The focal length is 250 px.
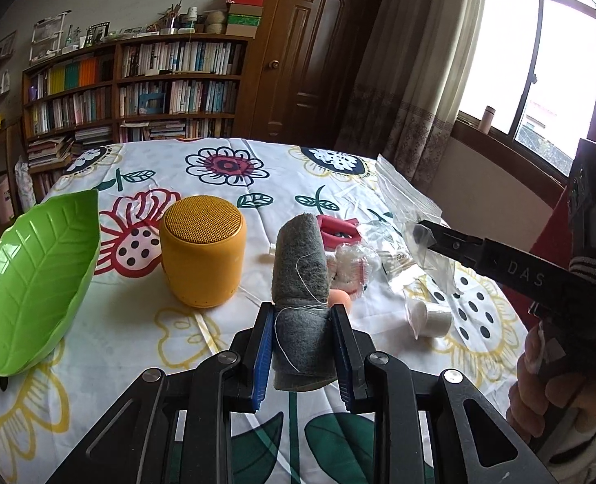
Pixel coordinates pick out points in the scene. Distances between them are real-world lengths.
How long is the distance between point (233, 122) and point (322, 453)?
62.70 inches

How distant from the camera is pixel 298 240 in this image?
0.128m

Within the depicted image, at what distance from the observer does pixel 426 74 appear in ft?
3.407

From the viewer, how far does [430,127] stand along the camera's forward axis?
3.698ft

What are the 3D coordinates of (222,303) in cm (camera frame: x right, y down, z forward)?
(-7.0, 5.7, 22.0)

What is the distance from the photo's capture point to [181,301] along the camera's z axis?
0.200 meters

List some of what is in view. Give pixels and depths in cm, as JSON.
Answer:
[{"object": "grey felt roll", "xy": [300, 270], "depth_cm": 12.1}]

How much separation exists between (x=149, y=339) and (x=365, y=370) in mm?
180

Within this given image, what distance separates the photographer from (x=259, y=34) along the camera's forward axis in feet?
3.938

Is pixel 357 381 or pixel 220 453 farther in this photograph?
pixel 357 381

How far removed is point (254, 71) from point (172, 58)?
0.564 metres

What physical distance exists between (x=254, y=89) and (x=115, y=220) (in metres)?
1.578

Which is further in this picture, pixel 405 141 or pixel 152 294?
pixel 405 141

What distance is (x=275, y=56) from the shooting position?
1354mm

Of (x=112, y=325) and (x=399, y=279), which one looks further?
(x=399, y=279)

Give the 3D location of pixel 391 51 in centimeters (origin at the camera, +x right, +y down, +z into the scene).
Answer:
(59.3, -122.5, 118.3)

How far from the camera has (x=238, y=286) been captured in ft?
0.742

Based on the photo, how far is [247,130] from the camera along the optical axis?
161.0cm
